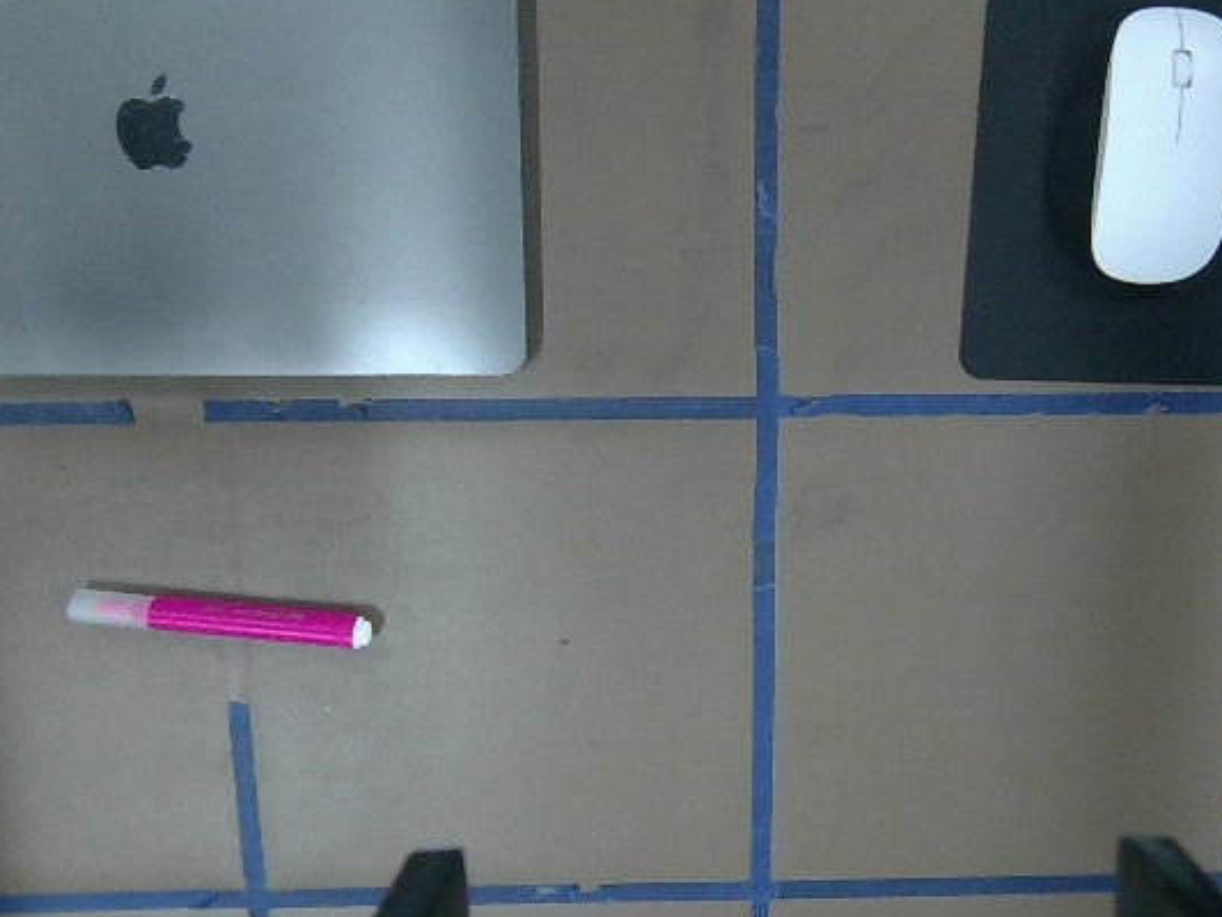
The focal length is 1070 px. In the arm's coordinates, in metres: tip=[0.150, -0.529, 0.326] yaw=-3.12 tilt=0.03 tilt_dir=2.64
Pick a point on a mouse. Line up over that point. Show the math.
Mouse: pixel (1168, 145)
Spot straight below the gripper: (715, 518)
Gap right in the picture ≈ 0.191 m
Gap up in the picture ≈ 0.158 m
Picture right, in the arm's axes = (cos(yaw), sin(yaw)) = (cos(-3.12), sin(-3.12)) = (-1.000, -0.022)
Picture up, in the arm's axes = (-sin(yaw), cos(yaw)) = (0.022, -1.000)
Move = gap right · picture right + gap up · picture up = 0.191 · (-1.000, -0.022) + 0.158 · (0.022, -1.000) = (-0.188, -0.162) m
Target = tip + move = (0.150, -0.529) + (-0.188, -0.162) = (-0.038, -0.691) m
Length of the move = √((-0.188)² + (-0.162)²) = 0.248 m
Lined up before the move (within 0.02 m)? 0.248 ≥ 0.02, so no
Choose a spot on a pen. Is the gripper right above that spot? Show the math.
Pen: pixel (221, 617)
Spot straight below the gripper: (715, 518)
Gap right in the picture ≈ -0.226 m
Gap up in the picture ≈ -0.038 m
Picture right, in the arm's axes = (cos(yaw), sin(yaw)) = (cos(-3.12), sin(-3.12)) = (-1.000, -0.022)
Picture up, in the arm's axes = (-sin(yaw), cos(yaw)) = (0.022, -1.000)
Move = gap right · picture right + gap up · picture up = -0.226 · (-1.000, -0.022) + (-0.038) · (0.022, -1.000) = (0.225, 0.043) m
Target = tip + move = (0.150, -0.529) + (0.225, 0.043) = (0.375, -0.486) m
Length of the move = √(0.225² + 0.043²) = 0.229 m
Lined up (within 0.02 m)? 0.229 ≥ 0.02, so no
